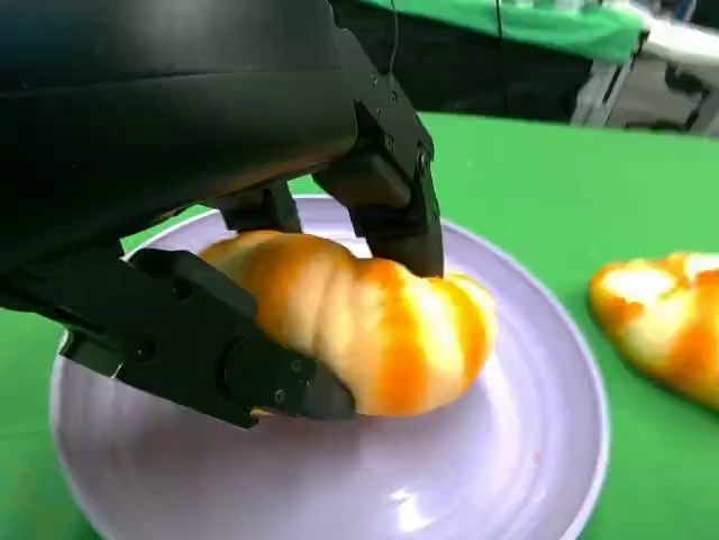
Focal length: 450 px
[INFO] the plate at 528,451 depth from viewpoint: 0.164 m
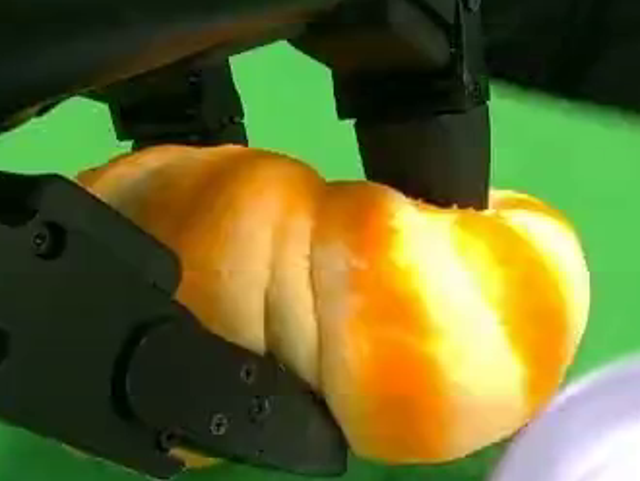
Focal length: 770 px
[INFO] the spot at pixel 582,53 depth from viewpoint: 0.784 m
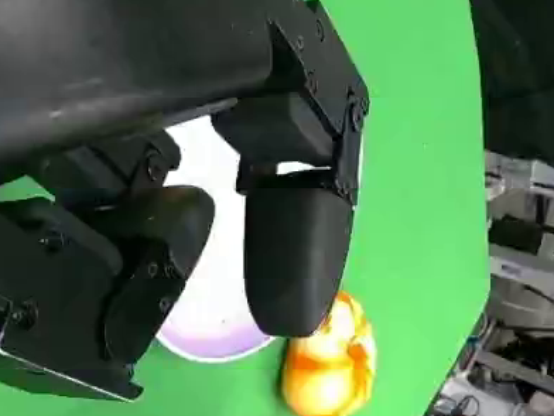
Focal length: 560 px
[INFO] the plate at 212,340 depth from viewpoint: 0.347 m
